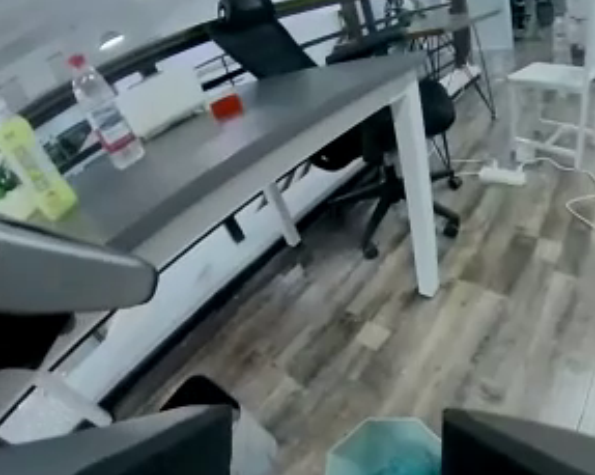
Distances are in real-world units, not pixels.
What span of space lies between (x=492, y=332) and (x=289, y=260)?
34.55 inches

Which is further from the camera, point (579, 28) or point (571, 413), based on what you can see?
point (579, 28)

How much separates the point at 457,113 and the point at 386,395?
2.144 m

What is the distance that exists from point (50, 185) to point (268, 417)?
2.611 feet

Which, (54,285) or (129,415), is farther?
(129,415)

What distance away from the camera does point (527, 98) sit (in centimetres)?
195.2

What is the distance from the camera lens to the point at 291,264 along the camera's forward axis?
137.1cm

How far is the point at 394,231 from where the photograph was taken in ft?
4.263

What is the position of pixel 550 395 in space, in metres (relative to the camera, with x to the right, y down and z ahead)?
(0.628, 0.395, 0.584)

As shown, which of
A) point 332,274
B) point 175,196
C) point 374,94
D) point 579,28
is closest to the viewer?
point 175,196

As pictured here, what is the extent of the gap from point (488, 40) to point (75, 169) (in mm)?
4588

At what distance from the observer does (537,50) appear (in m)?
3.045

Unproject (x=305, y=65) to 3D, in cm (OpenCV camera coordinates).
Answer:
(2.2, -70.6, 121.2)

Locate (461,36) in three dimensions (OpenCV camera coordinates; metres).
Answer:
(1.477, -1.920, 2.445)

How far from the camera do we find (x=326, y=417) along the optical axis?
0.787m

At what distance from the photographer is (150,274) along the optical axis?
0.504 feet

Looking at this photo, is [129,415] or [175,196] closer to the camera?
[175,196]

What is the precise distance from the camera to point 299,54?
4.001ft

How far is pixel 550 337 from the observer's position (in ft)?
2.277

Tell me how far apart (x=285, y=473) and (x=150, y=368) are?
2.390 ft

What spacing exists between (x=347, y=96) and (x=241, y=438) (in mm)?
705

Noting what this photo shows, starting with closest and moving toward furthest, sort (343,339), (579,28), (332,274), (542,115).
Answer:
(343,339) → (332,274) → (542,115) → (579,28)

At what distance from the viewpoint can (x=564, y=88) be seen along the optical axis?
1038 mm
